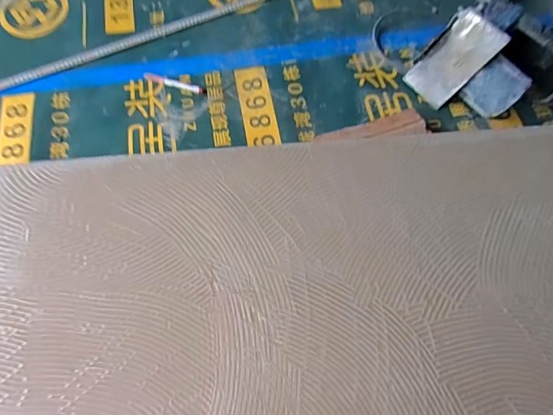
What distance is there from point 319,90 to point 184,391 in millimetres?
613

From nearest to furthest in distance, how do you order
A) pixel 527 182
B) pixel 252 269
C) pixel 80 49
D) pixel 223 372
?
pixel 223 372
pixel 252 269
pixel 527 182
pixel 80 49

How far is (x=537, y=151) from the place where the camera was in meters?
0.756

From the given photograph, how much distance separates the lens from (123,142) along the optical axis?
2.564ft

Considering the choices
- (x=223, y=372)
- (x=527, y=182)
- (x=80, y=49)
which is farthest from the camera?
(x=80, y=49)

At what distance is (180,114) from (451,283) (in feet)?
1.884

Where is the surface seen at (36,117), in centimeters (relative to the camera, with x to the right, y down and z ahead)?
(-48.9, -18.3, 77.7)

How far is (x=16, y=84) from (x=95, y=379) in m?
0.624

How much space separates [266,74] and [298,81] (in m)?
0.069

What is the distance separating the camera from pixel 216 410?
23.02 inches

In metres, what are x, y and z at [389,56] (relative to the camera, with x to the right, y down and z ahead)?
(0.245, -0.333, 0.917)

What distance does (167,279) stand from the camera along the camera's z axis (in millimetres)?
638

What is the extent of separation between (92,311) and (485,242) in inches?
24.62

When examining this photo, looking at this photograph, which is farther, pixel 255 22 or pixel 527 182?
pixel 255 22

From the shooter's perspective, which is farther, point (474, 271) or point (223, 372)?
point (474, 271)

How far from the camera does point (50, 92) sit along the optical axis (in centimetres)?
80.2

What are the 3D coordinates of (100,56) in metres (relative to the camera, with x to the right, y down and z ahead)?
(-0.392, -0.336, 0.858)

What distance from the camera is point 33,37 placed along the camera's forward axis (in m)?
0.852

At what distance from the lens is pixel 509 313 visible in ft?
2.206

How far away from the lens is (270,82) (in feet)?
2.810

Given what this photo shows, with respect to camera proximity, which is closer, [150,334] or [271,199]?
[150,334]

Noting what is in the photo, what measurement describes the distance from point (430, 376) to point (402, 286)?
12.7 centimetres

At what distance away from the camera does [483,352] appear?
65.0cm
